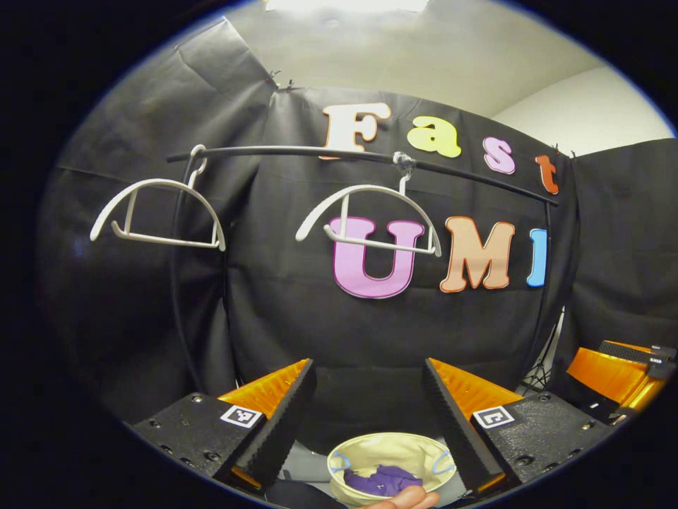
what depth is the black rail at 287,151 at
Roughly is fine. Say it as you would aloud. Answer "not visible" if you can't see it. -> Thirty-one centimetres
